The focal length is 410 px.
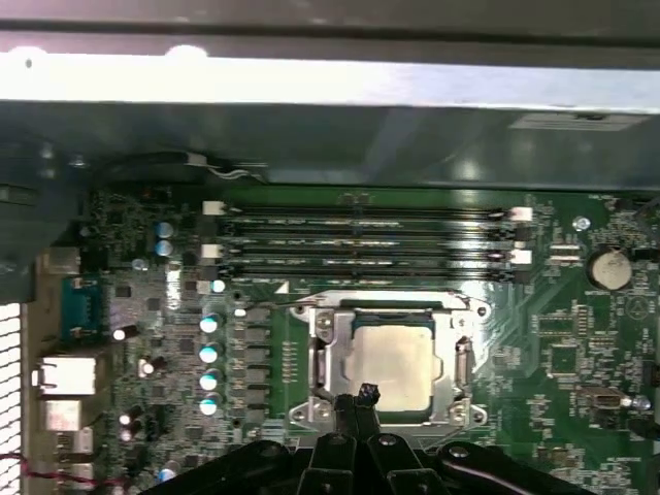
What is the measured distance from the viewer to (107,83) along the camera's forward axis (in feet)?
0.197

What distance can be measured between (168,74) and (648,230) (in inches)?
9.72

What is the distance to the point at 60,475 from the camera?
0.194 meters

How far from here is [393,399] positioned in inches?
8.08

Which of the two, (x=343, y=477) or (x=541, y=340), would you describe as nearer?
(x=343, y=477)

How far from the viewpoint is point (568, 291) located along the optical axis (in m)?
0.214

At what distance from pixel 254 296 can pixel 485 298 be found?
0.394 ft

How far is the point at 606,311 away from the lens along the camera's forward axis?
0.705ft

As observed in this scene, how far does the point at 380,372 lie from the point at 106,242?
154 millimetres

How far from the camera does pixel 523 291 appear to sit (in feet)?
0.702

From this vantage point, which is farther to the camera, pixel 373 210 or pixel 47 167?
pixel 373 210

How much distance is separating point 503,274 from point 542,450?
10.0 centimetres

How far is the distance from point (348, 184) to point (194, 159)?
0.078m

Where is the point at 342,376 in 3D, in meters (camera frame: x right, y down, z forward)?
(0.007, 0.062, 0.205)

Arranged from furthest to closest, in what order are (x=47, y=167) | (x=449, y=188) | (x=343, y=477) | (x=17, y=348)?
1. (x=449, y=188)
2. (x=17, y=348)
3. (x=47, y=167)
4. (x=343, y=477)

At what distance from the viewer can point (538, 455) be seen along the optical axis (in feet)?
0.708

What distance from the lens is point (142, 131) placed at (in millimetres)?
128

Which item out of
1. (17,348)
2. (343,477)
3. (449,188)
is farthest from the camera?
(449,188)

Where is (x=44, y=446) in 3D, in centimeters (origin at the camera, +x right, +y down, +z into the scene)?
(-13.0, 8.8, 18.5)

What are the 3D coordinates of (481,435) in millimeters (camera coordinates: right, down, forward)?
(81, 97, 215)

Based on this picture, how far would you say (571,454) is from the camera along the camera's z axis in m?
0.216

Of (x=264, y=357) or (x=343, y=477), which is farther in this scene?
(x=264, y=357)

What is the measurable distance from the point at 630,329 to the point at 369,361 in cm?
14.2
